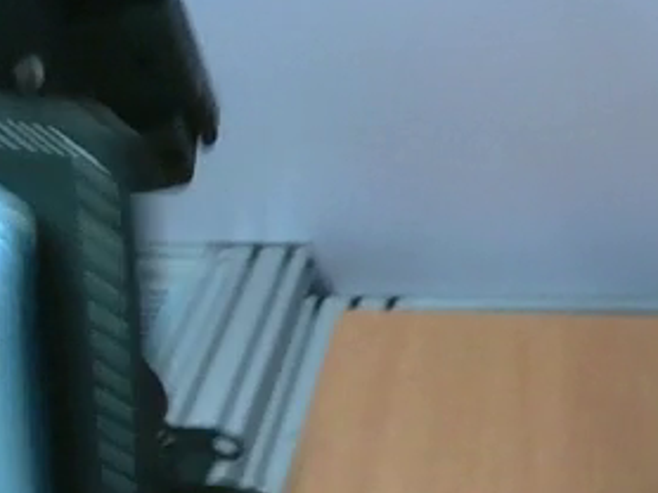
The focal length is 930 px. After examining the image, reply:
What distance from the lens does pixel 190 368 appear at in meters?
0.69

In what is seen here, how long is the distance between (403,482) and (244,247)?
0.29 meters

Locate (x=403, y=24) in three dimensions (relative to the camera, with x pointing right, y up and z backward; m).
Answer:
(0.052, 0.150, -0.648)

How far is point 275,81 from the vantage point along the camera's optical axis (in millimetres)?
699

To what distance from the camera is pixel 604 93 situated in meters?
0.64

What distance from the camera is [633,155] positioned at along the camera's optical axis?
2.178ft

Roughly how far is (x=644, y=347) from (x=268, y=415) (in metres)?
0.27

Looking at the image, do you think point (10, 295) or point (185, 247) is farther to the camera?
point (185, 247)

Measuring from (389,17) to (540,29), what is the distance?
10.3 cm

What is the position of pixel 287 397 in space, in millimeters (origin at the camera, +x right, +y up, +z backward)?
(-28, -105, -650)

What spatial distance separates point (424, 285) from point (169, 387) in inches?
9.10

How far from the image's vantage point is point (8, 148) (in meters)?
0.10

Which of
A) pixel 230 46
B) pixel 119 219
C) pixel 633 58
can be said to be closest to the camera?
pixel 119 219

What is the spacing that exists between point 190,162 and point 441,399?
409 mm

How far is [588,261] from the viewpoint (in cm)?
72.7

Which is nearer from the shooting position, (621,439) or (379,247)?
(621,439)

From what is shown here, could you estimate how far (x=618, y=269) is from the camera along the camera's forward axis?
2.371 feet

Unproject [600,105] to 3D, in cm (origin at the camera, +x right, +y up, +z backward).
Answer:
(19.0, 9.9, -64.8)

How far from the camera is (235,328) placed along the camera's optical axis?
712 millimetres

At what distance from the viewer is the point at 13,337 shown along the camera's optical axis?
97mm

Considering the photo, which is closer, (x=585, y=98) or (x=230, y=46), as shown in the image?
(x=585, y=98)

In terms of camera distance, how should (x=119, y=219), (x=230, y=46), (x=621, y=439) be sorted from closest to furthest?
(x=119, y=219) < (x=621, y=439) < (x=230, y=46)

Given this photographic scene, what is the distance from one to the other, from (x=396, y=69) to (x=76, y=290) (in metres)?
0.59
